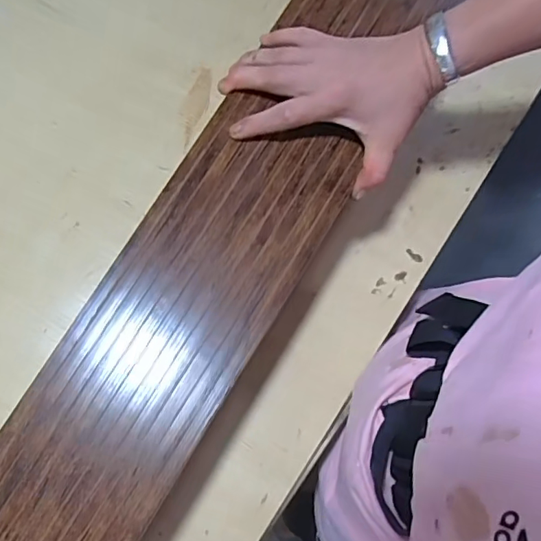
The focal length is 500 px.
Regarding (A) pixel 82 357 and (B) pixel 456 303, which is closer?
(A) pixel 82 357

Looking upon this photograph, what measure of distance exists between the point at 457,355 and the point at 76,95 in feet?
1.52

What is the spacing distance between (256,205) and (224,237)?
36 millimetres

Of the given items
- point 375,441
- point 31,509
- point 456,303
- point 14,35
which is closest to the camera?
point 31,509

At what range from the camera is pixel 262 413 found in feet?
1.46

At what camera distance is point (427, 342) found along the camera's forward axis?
40.4 centimetres

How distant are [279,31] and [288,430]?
34.4cm

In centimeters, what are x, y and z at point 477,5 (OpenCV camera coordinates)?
(13.7, -17.8, 41.2)

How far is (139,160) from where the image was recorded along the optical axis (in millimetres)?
519

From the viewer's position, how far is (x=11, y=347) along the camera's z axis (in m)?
0.44

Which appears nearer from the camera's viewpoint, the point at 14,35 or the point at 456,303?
the point at 456,303

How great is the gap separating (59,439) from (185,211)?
206 millimetres

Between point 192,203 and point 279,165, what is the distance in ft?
0.27

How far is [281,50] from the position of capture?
454 millimetres

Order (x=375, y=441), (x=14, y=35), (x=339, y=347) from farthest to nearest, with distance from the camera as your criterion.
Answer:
(x=14, y=35) > (x=339, y=347) > (x=375, y=441)

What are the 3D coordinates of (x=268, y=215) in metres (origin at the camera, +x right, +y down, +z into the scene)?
(-0.005, -0.040, 0.417)

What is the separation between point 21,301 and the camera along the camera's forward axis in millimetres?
457

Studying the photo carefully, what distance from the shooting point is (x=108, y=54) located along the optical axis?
575 millimetres

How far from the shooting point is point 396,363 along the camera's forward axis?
0.41m

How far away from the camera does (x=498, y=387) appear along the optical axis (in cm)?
26.8

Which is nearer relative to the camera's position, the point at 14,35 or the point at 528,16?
the point at 528,16

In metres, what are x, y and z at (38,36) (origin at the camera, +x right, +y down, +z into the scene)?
(-0.262, -0.255, 0.567)

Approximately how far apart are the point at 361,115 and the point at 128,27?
327 millimetres
